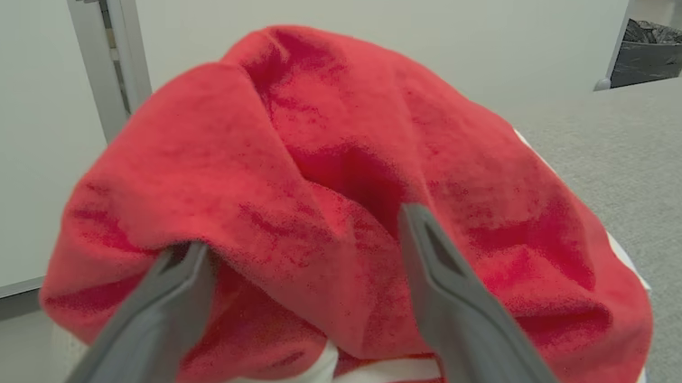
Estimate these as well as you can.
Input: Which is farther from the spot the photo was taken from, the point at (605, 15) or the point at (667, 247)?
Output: the point at (605, 15)
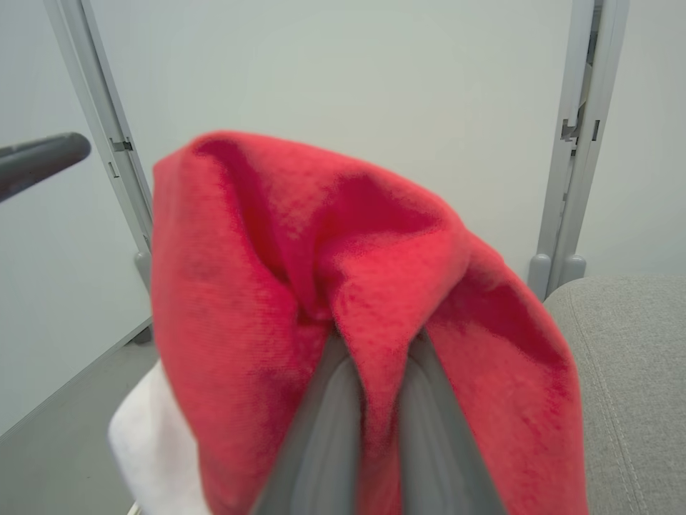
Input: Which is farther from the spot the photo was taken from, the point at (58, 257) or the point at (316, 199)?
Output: the point at (58, 257)
